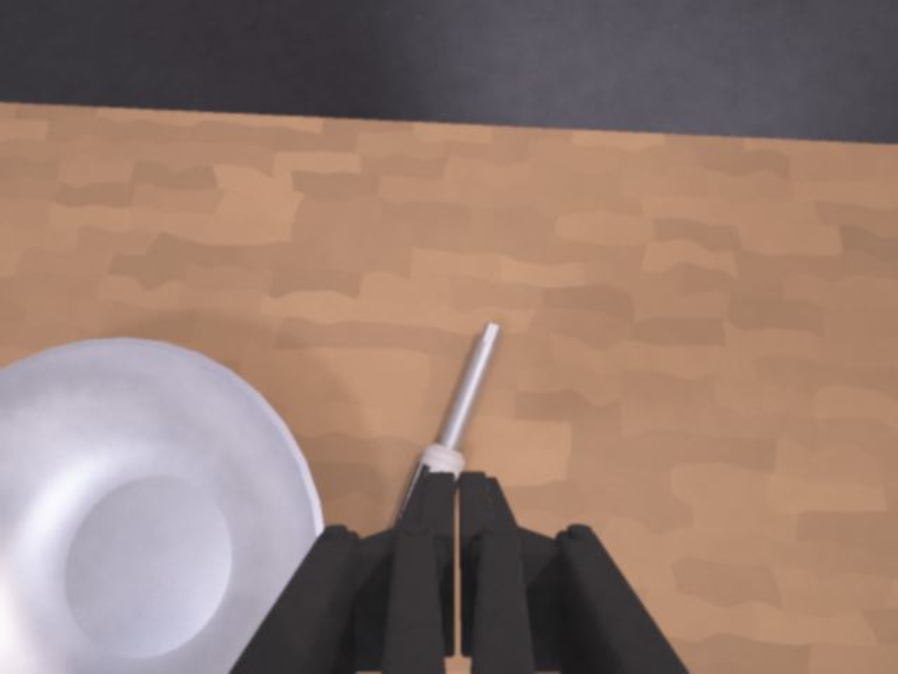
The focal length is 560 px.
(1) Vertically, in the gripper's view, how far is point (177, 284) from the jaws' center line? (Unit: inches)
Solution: up by 2.8
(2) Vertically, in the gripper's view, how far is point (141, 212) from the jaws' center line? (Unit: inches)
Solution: up by 4.3
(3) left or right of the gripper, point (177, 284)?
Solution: left
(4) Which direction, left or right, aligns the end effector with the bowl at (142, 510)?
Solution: left
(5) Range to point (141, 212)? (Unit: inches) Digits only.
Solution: 11.8
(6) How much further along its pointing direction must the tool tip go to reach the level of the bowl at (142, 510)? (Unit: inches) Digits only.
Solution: 4.1
